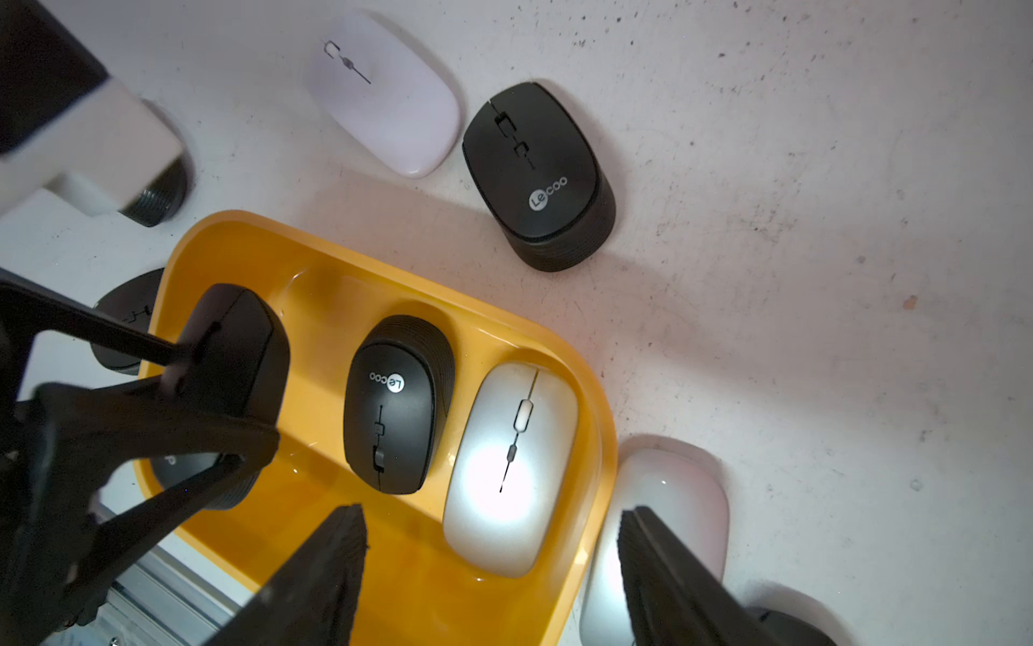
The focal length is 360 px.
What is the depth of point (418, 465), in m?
0.204
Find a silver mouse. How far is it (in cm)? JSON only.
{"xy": [522, 425], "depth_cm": 18.7}
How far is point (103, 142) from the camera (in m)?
0.098
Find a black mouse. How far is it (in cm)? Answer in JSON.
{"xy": [532, 164], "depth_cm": 18.3}
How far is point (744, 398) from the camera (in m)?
0.186
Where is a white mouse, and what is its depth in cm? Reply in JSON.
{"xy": [371, 82], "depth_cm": 23.5}
